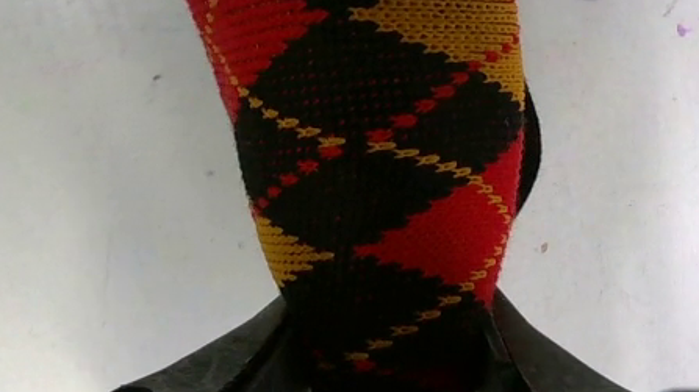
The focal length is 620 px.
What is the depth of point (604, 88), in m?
0.160
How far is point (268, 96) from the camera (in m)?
0.095
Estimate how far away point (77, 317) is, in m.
0.153
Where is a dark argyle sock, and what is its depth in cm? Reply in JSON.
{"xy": [360, 33], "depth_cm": 9.1}
